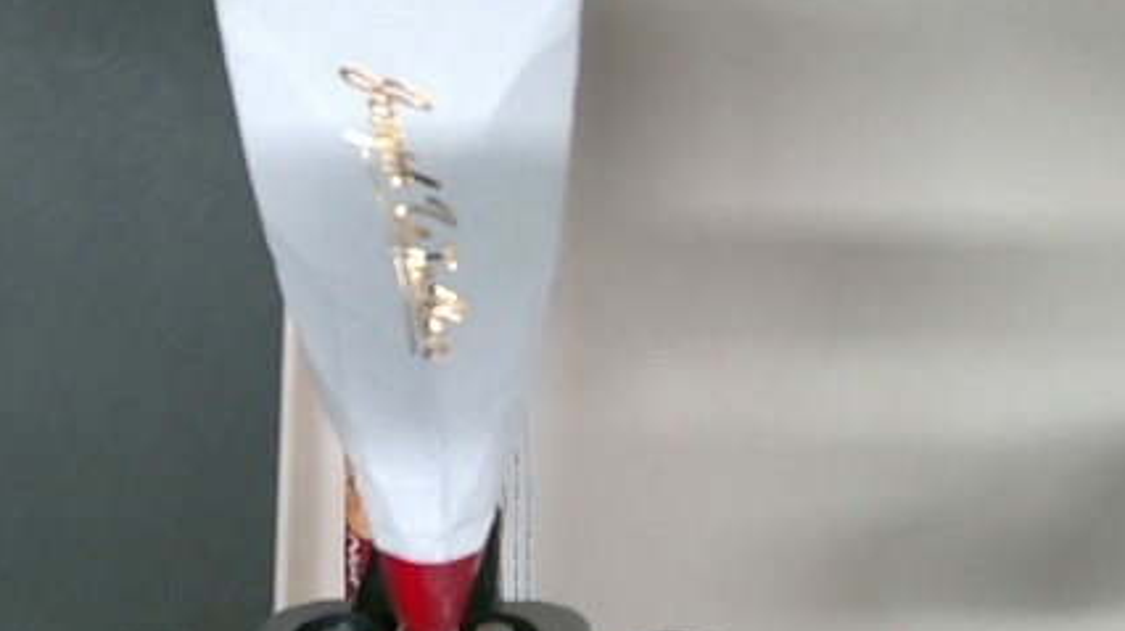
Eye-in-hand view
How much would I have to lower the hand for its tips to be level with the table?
about 0.122 m
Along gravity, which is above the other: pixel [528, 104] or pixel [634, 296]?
pixel [528, 104]
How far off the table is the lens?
about 0.280 m
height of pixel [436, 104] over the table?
about 0.172 m
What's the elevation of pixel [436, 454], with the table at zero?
about 0.169 m
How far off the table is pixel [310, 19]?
about 0.172 m
